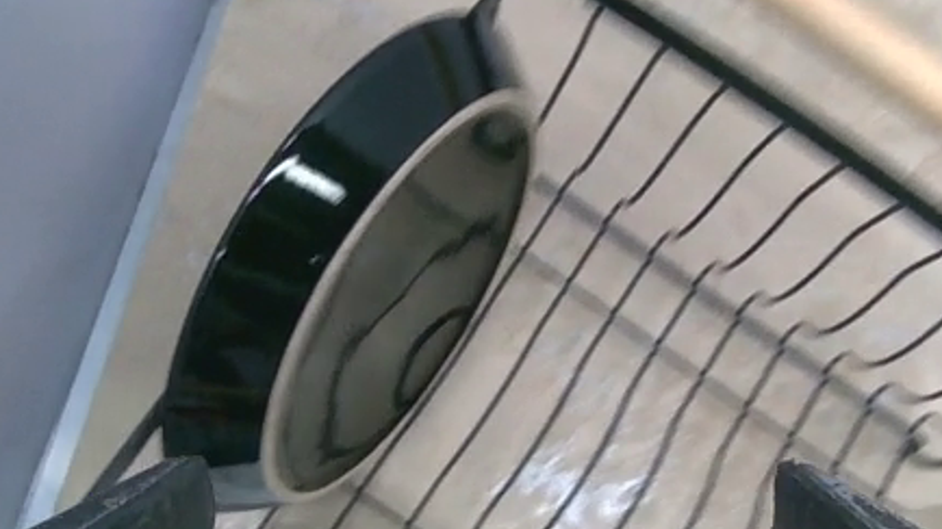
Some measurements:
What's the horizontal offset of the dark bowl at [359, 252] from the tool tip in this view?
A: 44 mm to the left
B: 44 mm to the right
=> A
